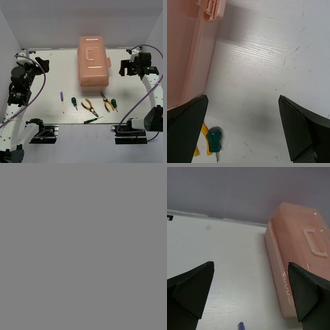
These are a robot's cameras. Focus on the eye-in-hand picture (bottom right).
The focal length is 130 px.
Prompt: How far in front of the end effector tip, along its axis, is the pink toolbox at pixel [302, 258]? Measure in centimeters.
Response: 15.2

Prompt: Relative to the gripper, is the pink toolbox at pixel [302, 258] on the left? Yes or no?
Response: No

